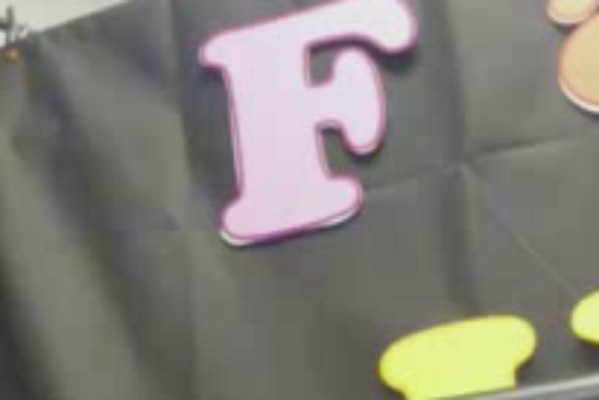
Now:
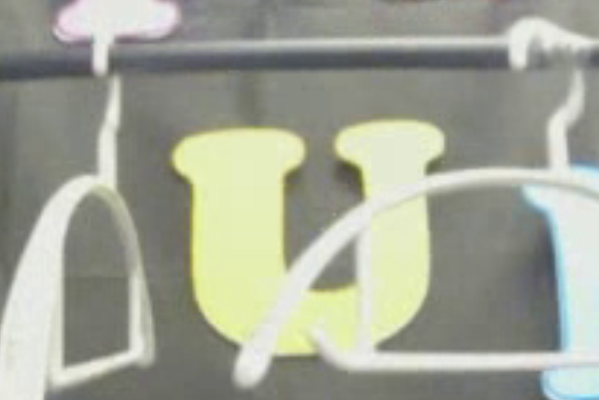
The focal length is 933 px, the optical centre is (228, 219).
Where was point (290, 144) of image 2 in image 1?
[517, 330]
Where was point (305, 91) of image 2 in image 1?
[524, 258]
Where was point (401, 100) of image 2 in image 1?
out of view
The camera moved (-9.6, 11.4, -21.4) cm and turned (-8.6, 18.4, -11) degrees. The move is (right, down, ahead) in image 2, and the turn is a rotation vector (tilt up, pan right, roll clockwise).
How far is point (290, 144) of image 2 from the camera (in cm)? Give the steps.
Same point in image 1: (517, 330)
Lens distortion: too large to triangulate
Depth by eye ≈ 115.6 cm
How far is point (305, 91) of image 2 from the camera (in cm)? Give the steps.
Same point in image 1: (524, 258)
Lens distortion: too large to triangulate
Depth by eye ≈ 118.0 cm
